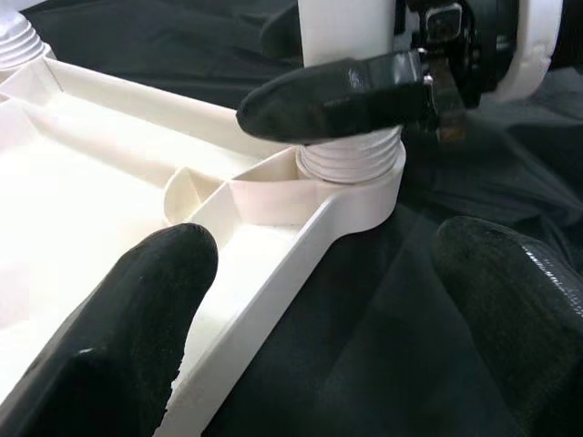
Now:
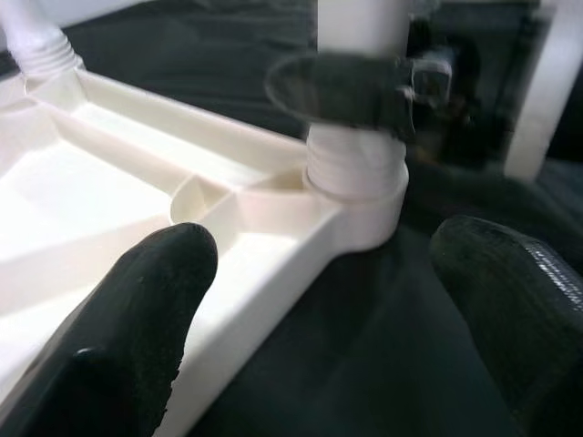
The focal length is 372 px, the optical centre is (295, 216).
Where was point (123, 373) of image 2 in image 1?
on the gripper
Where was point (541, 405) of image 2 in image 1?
on the gripper
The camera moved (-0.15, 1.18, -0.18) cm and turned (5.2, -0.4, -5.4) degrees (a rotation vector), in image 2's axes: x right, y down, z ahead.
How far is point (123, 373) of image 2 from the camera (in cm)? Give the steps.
In image 1: it moves with the camera, so can't triangulate
Estimated depth ≈ 5.8 cm
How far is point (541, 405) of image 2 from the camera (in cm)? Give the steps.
In image 1: it moves with the camera, so can't triangulate
Estimated depth ≈ 6.3 cm
